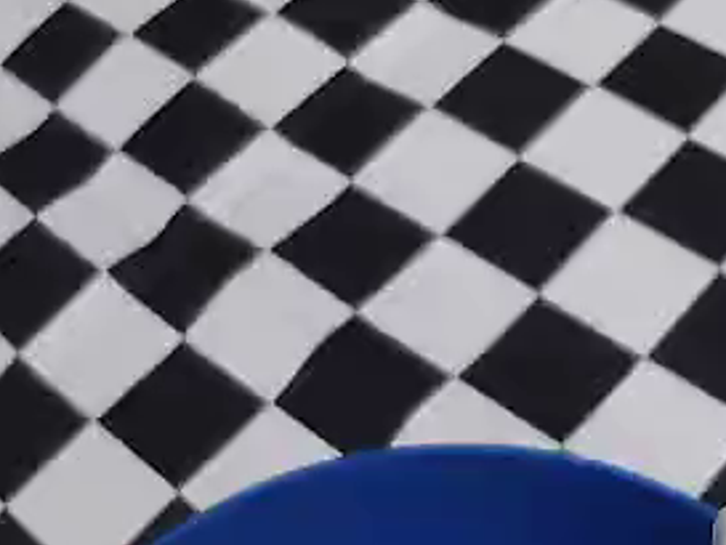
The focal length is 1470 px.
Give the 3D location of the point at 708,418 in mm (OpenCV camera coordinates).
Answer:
(51, 22, 212)

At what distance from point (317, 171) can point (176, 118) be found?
1.30 inches

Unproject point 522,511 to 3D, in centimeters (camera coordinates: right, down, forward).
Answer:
(1.9, 2.9, 17.6)

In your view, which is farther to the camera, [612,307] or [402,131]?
[402,131]

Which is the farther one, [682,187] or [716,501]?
[682,187]

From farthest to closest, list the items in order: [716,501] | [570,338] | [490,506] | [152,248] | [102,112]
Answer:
1. [102,112]
2. [152,248]
3. [570,338]
4. [716,501]
5. [490,506]

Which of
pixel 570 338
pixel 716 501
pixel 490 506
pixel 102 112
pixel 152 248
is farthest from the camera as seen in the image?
pixel 102 112

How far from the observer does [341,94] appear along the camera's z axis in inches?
10.54

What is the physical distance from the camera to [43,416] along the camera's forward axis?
233 millimetres

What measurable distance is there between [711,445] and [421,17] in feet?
0.357

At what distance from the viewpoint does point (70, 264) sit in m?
0.252

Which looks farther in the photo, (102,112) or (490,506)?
(102,112)

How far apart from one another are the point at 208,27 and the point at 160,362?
0.264ft

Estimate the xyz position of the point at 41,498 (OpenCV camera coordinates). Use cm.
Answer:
(-5.2, 3.5, 22.3)

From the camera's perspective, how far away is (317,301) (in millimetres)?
238

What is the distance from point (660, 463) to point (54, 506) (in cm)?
9.4

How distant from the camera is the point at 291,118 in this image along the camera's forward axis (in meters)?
0.266

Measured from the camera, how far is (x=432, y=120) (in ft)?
0.851

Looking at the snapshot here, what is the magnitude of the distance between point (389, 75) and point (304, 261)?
45 millimetres

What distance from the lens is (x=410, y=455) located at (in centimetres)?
16.8

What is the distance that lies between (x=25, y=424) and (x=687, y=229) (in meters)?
0.114

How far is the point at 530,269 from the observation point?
23.5 centimetres

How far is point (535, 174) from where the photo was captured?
0.248 metres
